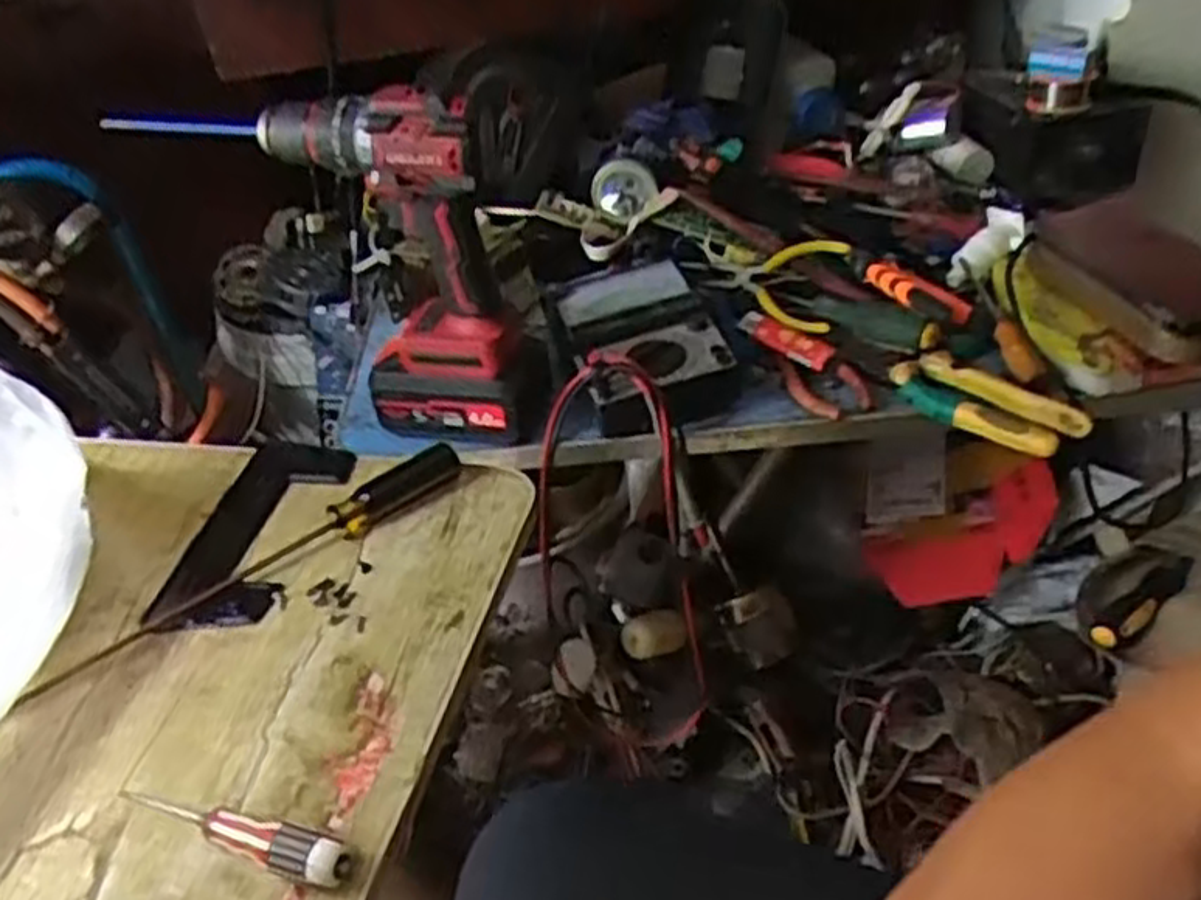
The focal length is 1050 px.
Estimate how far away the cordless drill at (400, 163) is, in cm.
74.2
